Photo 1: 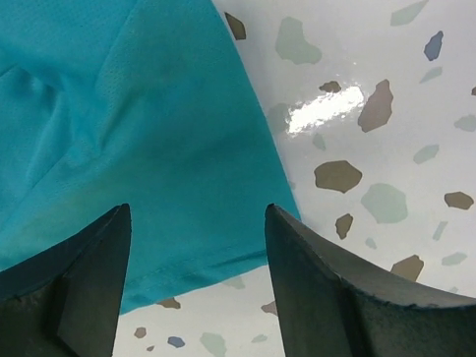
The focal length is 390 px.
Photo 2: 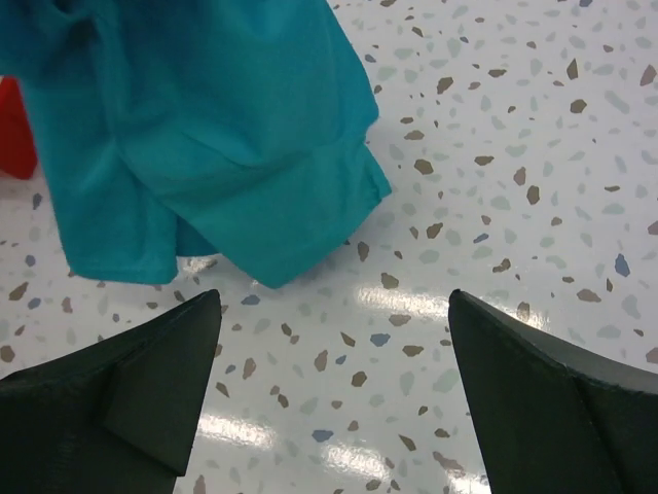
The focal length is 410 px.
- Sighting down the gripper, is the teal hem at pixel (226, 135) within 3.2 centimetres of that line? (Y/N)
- N
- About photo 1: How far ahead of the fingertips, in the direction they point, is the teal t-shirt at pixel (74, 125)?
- 3.7 centimetres
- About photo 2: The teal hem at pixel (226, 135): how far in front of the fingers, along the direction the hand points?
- 14.3 centimetres
